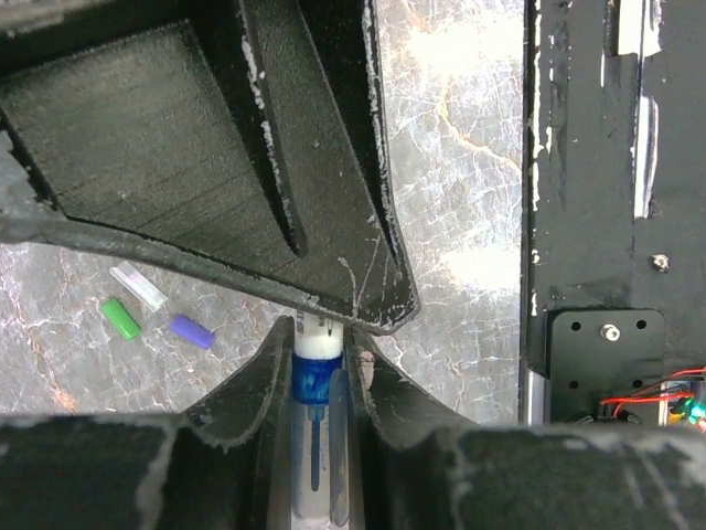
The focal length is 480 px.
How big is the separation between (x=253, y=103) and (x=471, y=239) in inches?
10.04

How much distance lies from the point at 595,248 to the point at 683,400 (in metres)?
0.115

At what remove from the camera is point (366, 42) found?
0.279 feet

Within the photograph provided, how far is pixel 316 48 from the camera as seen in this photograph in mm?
90

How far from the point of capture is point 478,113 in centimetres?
30.1

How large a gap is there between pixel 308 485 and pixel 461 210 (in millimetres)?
234

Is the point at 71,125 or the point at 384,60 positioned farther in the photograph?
the point at 384,60

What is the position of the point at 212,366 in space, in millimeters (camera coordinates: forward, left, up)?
(336, 101, -72)

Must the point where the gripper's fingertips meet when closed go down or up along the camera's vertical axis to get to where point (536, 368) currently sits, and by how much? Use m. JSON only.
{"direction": "down", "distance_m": 0.050}

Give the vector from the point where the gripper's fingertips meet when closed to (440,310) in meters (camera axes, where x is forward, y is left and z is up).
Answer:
(0.174, -0.068, -0.012)

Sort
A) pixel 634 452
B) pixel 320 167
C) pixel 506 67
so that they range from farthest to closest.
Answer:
pixel 506 67 > pixel 320 167 > pixel 634 452

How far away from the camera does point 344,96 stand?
0.306 feet

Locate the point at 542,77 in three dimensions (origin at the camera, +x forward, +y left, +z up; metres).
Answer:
(0.296, -0.115, 0.114)

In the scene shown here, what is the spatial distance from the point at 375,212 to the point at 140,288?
271 millimetres

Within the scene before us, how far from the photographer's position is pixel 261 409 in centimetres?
7.8

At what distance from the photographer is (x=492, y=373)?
1.082ft

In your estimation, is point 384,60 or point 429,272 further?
point 429,272

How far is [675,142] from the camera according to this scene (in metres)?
0.297

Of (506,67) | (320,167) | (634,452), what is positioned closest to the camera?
(634,452)

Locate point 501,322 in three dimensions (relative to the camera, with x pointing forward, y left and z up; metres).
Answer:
(0.323, -0.098, -0.039)

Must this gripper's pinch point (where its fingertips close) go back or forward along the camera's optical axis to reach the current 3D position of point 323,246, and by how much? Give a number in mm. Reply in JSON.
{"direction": "back", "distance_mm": 50}

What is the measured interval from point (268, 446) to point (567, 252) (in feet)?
0.956

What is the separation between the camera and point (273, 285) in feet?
0.301

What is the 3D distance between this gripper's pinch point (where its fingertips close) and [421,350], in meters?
0.193

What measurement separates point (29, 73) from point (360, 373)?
7.4cm

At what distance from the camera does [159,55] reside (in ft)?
0.239

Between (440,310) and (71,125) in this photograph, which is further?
(440,310)
